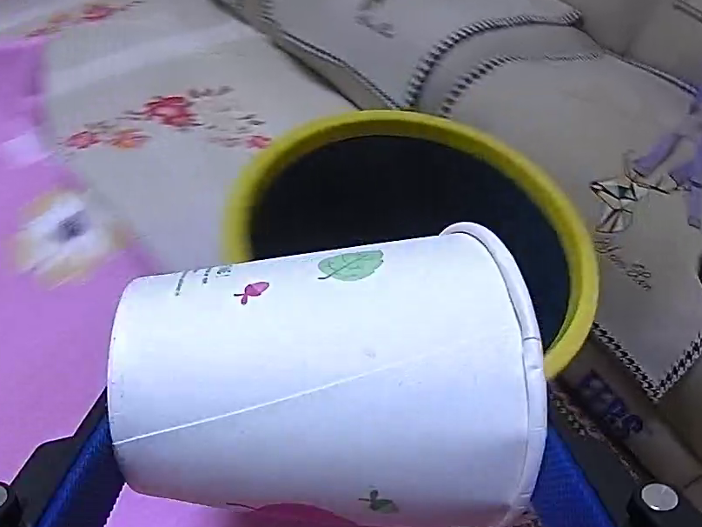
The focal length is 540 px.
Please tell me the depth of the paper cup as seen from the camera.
About 9.2 cm.
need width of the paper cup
I'd say 5.3 cm.
